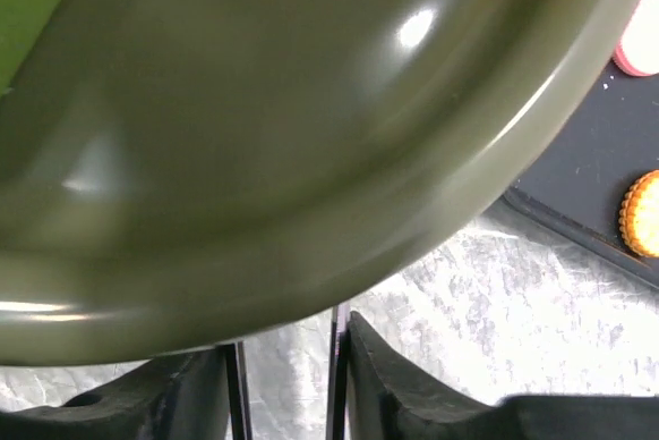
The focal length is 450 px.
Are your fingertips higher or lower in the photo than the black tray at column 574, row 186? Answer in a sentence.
The fingertips are lower in the photo.
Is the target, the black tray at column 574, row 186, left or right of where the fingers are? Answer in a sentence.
To center on the black tray at column 574, row 186, the arm must translate right.
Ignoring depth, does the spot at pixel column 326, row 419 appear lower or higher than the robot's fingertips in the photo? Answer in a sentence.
In the photo, the spot at pixel column 326, row 419 appears lower than the robot's fingertips.
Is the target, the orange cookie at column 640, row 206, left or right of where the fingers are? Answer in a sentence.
To center on the orange cookie at column 640, row 206, the arm must translate right.
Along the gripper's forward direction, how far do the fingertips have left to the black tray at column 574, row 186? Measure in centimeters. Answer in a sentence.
Counting only the direction the gripper points, the black tray at column 574, row 186 is ahead of the jaw tips by 10.4 cm.
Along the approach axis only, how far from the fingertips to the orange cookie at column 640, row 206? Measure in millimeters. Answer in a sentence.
Along the gripper's pointing direction, the orange cookie at column 640, row 206 lies ahead of the fingertips by 96 mm.
